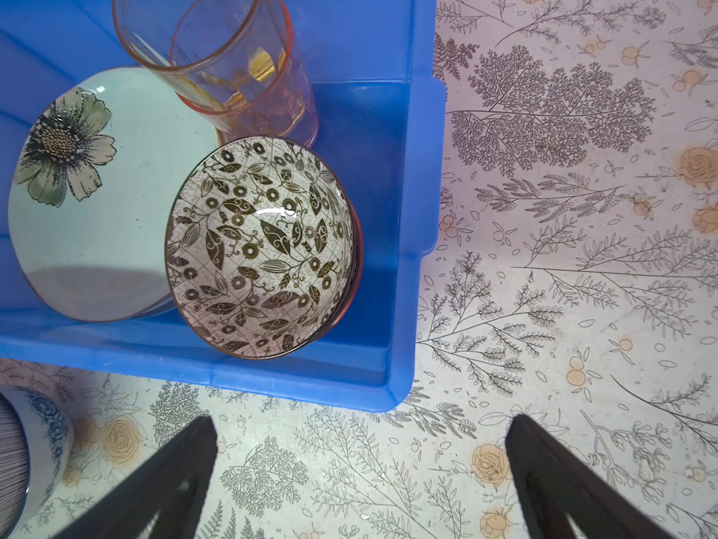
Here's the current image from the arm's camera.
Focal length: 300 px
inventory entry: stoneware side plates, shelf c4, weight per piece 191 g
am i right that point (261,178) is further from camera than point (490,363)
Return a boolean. false
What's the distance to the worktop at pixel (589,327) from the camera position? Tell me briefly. Somewhere near 22.9 centimetres.
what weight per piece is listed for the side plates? 191 g
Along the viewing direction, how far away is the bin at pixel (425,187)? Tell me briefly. It's 15.8 centimetres away.
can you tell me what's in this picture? a blue plastic tub holding patterned bowls, plates and clear glasses sits on a floral-patterned surface, with part of a blue and white dish at the lower left.
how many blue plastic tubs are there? just one
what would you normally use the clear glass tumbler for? drinking from
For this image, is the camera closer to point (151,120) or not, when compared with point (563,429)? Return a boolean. false
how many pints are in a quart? 2 pints
